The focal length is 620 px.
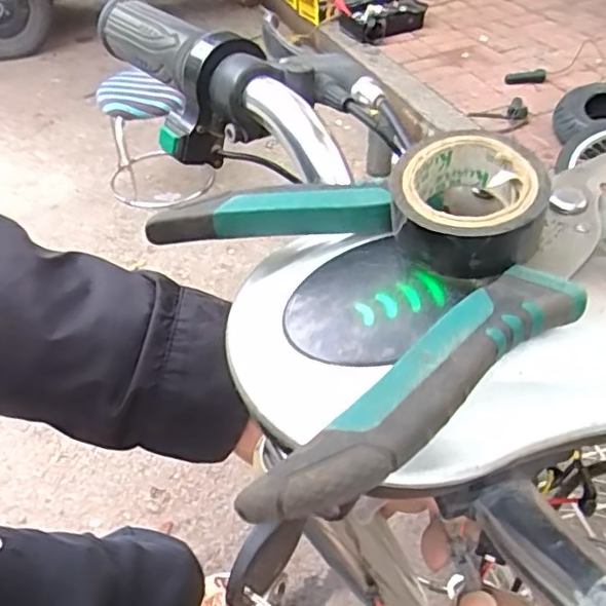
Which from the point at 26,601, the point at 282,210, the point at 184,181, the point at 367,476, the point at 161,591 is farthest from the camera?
the point at 184,181

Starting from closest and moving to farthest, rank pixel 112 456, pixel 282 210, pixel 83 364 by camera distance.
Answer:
pixel 282 210
pixel 83 364
pixel 112 456

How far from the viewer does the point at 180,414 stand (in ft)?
0.954

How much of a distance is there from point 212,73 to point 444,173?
160 millimetres

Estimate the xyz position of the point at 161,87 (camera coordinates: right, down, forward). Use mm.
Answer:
(-395, -602, 1742)

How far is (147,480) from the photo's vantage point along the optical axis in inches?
49.91

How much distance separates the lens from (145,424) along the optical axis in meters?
0.295

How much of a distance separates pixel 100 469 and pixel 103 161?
1298 mm

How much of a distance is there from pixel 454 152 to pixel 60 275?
7.60 inches

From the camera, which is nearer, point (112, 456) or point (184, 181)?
point (112, 456)

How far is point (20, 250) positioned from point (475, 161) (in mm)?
213

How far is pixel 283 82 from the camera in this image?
298mm

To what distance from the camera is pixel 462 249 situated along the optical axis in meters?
0.170

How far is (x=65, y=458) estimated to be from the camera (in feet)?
4.291

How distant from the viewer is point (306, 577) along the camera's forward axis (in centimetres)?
112.3

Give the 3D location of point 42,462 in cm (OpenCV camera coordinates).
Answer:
(-54.6, 33.5, 130.6)

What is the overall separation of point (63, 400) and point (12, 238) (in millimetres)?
82

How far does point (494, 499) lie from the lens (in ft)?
0.680

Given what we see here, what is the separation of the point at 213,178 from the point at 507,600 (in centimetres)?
189.9

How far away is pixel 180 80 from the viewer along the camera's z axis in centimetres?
33.6

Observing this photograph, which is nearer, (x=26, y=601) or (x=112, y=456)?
(x=26, y=601)

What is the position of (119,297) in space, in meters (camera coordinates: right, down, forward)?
(-0.087, -0.003, 0.295)

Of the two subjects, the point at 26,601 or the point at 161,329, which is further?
the point at 26,601
